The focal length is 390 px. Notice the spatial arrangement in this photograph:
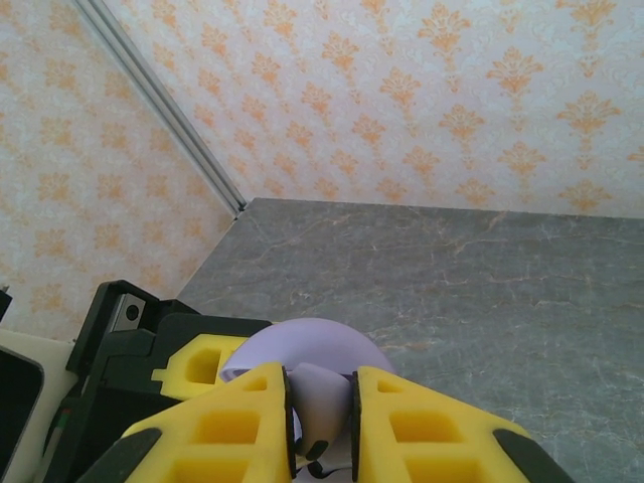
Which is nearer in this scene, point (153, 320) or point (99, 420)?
point (99, 420)

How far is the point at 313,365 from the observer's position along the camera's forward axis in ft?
0.296

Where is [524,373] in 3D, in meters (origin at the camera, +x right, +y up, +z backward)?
(0.220, -0.150, -0.431)

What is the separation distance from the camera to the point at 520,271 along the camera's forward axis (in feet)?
1.700

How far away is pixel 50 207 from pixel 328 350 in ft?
2.431

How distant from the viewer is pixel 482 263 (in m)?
0.551

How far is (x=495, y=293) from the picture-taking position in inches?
20.13

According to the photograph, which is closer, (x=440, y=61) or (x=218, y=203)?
(x=440, y=61)

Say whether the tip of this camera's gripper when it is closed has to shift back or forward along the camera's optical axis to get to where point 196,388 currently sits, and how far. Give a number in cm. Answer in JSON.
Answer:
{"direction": "forward", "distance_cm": 2.4}

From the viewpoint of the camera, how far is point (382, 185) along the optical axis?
69.0 cm

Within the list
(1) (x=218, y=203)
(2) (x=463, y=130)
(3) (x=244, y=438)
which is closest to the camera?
(3) (x=244, y=438)

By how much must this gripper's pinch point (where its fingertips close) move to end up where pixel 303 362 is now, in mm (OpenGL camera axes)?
(-6, 7, 4)

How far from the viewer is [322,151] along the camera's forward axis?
69.8cm

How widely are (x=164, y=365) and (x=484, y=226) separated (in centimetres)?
55.6

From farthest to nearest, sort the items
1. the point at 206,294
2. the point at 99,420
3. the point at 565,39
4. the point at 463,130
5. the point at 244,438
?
1. the point at 206,294
2. the point at 463,130
3. the point at 565,39
4. the point at 99,420
5. the point at 244,438

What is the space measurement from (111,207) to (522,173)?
71.0 cm

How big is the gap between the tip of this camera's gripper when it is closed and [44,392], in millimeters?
93

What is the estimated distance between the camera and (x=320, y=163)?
726mm

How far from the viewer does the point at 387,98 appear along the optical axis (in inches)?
21.67

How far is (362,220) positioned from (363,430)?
0.656m

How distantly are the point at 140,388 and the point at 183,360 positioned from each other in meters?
0.015

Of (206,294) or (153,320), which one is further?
(206,294)

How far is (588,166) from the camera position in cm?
48.5

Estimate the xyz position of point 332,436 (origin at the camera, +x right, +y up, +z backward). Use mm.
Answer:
(1, -45, -89)

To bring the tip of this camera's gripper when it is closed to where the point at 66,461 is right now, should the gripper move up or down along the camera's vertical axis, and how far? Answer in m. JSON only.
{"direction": "down", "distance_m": 0.030}

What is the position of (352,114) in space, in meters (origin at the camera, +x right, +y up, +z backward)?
(0.041, 0.190, -0.602)

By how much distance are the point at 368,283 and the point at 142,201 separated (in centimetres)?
49.5
